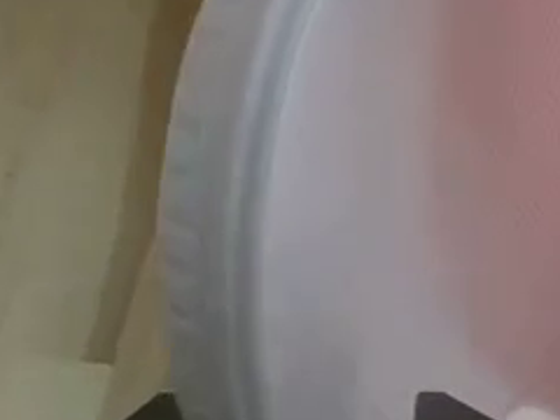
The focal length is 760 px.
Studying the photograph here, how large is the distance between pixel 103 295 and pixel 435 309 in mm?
190

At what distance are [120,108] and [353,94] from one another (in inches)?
7.22

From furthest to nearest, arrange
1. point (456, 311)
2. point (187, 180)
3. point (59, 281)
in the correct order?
point (59, 281)
point (456, 311)
point (187, 180)

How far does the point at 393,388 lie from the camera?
0.12 metres

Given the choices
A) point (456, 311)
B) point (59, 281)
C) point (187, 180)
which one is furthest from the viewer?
point (59, 281)

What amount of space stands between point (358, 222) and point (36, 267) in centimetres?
19.9

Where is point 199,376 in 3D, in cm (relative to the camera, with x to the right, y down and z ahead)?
(-1.0, 2.1, 9.5)

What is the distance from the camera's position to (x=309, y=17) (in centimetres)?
9.2

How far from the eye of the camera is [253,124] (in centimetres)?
9.0

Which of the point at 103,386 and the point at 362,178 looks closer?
the point at 362,178

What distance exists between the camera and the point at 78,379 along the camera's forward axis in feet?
0.98

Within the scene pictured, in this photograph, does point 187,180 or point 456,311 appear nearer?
point 187,180

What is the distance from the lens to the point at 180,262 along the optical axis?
0.307 feet

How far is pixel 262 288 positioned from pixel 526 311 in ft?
0.23

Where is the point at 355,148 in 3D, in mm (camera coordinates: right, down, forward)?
(11, -8, 109)

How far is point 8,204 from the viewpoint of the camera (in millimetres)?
270

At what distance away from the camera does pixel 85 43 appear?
10.46 inches

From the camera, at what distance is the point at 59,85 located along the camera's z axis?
0.872 ft

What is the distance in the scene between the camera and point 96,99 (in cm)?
27.2

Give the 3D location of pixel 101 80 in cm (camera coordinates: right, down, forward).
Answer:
(-6.4, -4.5, 27.1)

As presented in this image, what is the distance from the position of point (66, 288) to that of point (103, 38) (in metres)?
0.09

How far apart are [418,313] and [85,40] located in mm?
182
